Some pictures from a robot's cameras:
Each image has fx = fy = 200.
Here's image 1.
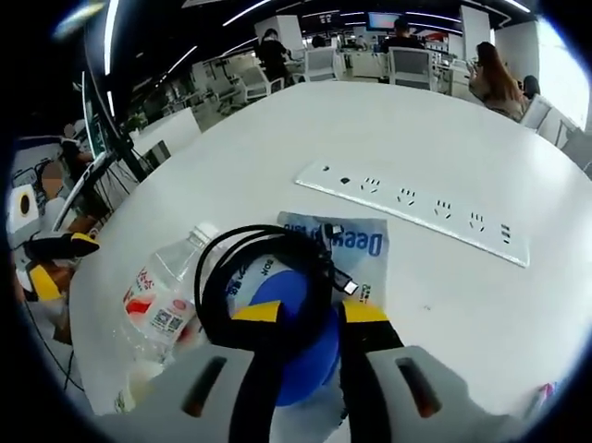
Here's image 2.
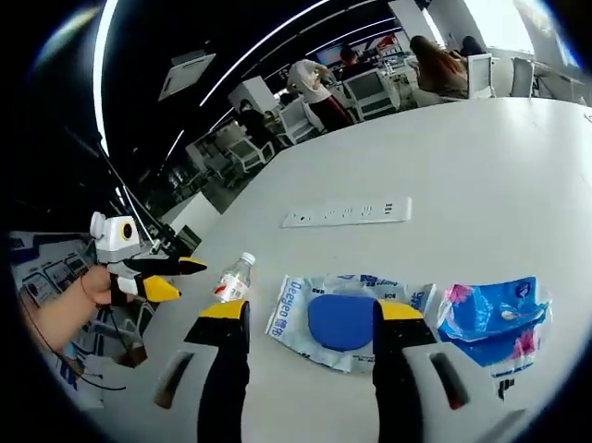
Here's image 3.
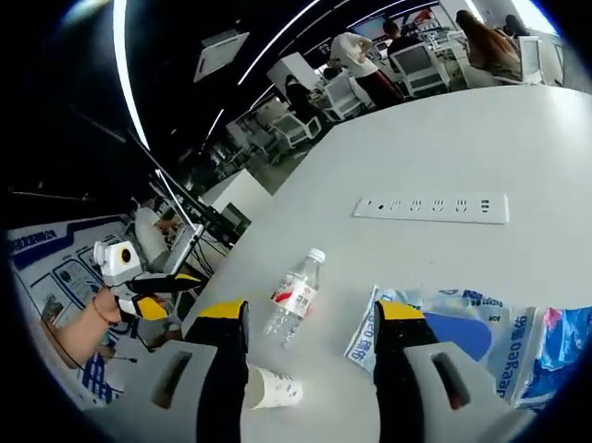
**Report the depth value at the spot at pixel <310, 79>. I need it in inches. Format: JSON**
{"result_in": 189.1}

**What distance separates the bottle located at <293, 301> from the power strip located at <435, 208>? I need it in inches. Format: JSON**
{"result_in": 10.6}

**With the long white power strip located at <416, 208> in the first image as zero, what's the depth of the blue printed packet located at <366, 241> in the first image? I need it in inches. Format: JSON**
{"result_in": -1.6}

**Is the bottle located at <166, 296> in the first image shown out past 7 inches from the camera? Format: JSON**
{"result": false}

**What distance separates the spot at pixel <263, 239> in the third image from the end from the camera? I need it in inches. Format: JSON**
{"result_in": 6.4}

